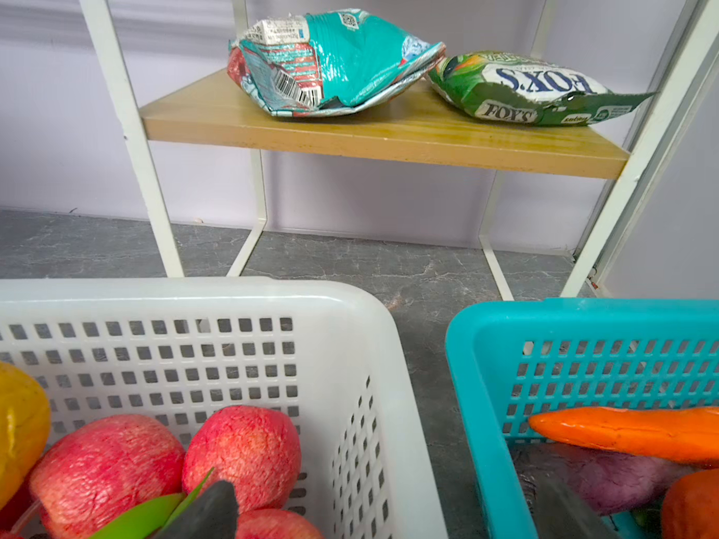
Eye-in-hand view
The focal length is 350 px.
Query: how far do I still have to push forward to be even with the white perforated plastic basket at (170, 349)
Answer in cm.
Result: 9.4cm
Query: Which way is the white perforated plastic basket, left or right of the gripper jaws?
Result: left
